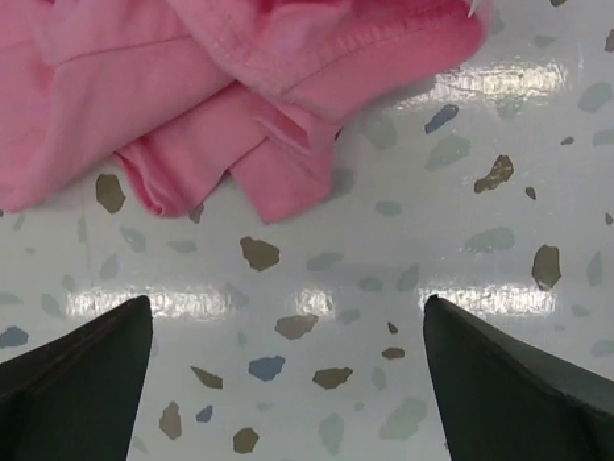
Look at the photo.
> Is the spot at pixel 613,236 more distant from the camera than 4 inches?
yes
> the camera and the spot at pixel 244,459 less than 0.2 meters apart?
no
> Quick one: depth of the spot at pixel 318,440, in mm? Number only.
253
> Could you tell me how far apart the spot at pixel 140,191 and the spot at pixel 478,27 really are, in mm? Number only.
151
